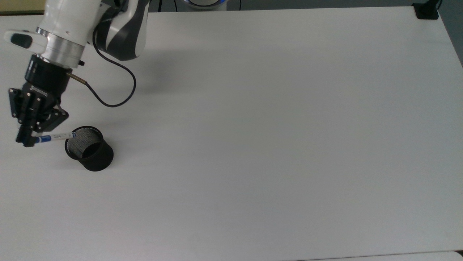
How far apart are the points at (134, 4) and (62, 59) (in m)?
0.188
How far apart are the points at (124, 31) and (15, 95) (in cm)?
24.9
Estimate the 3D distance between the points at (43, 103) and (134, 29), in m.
0.231
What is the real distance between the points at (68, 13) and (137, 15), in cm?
13.9
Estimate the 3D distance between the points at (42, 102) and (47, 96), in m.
0.015
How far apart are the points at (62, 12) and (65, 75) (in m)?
0.116
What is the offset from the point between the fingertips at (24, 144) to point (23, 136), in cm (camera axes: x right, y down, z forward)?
-0.1, -1.5, 0.0
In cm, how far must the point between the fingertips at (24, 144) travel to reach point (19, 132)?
2.7
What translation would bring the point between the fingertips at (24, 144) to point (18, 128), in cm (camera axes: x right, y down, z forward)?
-0.8, -3.1, -0.6
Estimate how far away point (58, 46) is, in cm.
59.2
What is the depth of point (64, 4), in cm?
57.9
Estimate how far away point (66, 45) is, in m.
0.598
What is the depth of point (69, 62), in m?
0.614
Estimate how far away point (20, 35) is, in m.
0.569
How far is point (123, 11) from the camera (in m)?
0.690
